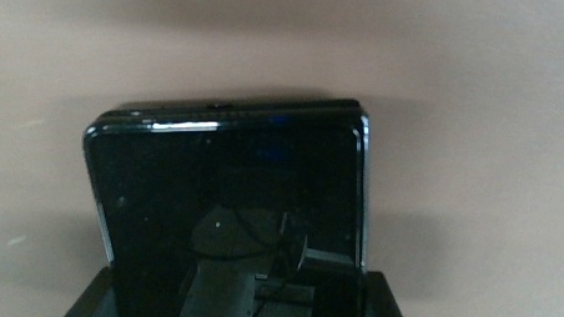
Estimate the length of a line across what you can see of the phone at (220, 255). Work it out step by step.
Physical span ~ 7.0 cm
Edge pixels: (109, 257), (365, 254)
Apparent span = sqrt((365 - 109)**2 + (257 - 254)**2) = 256 px
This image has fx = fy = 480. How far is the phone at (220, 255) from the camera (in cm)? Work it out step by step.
Depth = focal length * physical span / apparent span = 480 * 7.0 / 256 = 13.1 cm
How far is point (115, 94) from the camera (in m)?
0.13
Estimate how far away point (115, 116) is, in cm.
12.1
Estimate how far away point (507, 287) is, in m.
0.15
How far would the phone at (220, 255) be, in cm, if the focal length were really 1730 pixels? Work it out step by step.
Depth = focal length * physical span / apparent span = 1730 * 7.0 / 256 = 47.3 cm
